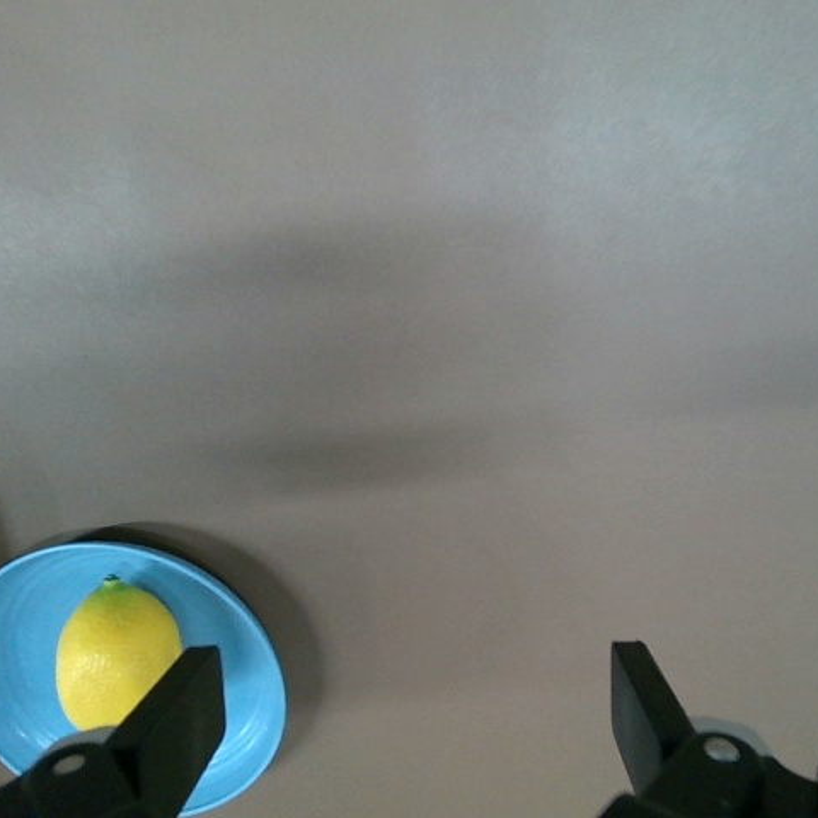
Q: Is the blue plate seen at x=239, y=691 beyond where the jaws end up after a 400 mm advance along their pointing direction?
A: no
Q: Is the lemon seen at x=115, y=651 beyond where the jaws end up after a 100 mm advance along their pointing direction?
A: yes
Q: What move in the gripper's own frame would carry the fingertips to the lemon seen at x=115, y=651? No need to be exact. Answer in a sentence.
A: It's 7 in left, 4 in down and 7 in forward in the gripper's frame.
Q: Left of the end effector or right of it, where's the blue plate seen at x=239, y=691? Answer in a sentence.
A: To grasp the blue plate seen at x=239, y=691, the jaws have to slide left.
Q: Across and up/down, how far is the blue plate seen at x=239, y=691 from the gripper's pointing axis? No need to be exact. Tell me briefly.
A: Move 5 in left and 5 in down.
